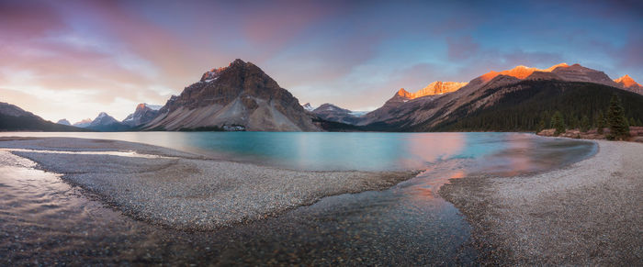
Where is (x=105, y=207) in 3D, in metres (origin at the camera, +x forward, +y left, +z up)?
(14.21, 12.10, -4.16)

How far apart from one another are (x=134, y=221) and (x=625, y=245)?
20.5m

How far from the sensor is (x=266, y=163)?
36625 millimetres

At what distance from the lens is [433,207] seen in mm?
15336

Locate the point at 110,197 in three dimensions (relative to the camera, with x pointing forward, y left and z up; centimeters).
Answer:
(1611, 1337, -408)

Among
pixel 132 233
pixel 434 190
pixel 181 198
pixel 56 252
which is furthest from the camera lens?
pixel 434 190

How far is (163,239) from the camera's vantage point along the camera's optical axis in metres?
10.5

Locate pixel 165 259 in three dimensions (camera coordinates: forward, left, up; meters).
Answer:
(9.09, 5.57, -4.51)

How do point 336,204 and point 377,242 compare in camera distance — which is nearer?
point 377,242

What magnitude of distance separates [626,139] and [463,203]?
81.3 metres

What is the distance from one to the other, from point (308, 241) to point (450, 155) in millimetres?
45854

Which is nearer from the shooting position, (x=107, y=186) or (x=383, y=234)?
(x=383, y=234)

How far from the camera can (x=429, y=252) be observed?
9.77 meters

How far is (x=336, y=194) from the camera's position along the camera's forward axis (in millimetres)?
18625

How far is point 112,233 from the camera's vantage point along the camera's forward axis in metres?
11.0

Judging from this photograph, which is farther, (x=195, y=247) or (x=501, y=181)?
(x=501, y=181)

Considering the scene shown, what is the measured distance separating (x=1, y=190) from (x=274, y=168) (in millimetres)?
20729

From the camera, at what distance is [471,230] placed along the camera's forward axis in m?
11.6

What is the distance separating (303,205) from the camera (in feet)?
51.6

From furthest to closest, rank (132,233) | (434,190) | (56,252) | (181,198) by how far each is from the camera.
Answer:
(434,190) → (181,198) → (132,233) → (56,252)

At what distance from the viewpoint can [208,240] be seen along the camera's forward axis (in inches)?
417

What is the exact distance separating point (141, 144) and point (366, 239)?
73894 mm

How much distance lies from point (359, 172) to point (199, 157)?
27.9 metres
